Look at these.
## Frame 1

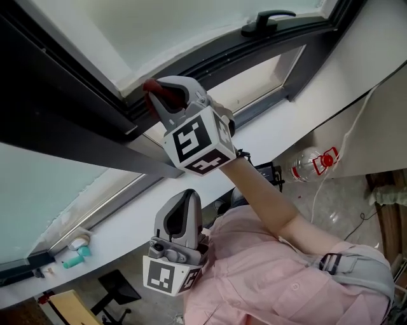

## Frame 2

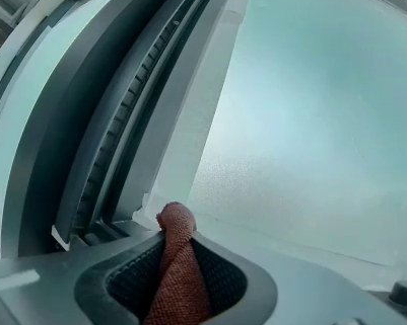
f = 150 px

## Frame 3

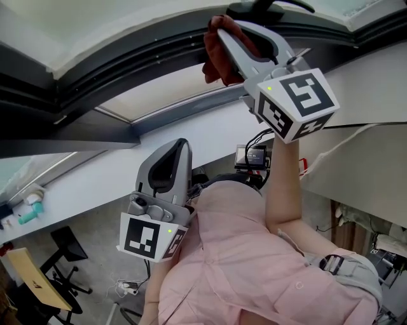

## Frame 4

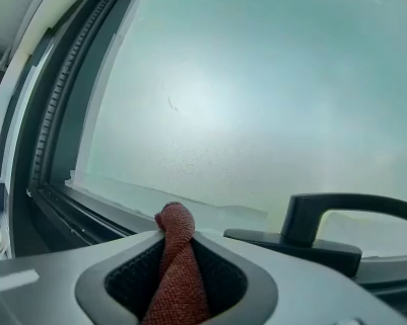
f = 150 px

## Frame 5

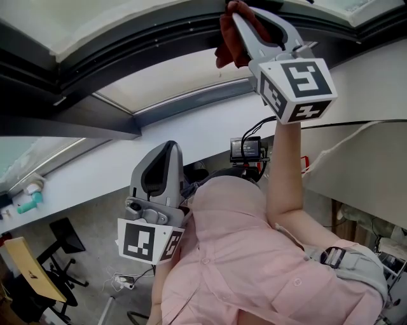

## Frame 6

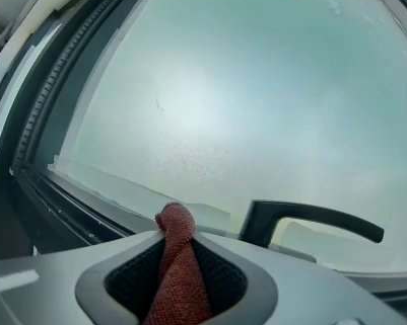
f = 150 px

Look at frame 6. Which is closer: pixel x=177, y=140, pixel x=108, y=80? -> pixel x=177, y=140
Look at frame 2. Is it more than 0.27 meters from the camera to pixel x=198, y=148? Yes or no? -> No
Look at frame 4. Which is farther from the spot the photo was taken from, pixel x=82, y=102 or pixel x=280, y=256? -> pixel x=82, y=102
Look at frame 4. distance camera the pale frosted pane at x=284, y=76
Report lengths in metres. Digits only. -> 0.158
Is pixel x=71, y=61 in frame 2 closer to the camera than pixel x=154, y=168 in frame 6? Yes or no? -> Yes
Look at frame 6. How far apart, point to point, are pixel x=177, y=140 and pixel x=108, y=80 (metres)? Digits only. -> 0.222
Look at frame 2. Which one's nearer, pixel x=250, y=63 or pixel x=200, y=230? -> pixel x=200, y=230
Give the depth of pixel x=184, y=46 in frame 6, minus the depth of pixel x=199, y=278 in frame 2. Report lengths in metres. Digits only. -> 0.143
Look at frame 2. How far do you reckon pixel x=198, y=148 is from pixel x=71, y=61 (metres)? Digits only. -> 0.171
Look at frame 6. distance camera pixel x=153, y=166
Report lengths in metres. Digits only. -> 0.192
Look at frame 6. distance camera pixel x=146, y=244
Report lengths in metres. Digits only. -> 0.081
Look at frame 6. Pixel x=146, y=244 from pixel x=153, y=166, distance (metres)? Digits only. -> 0.124
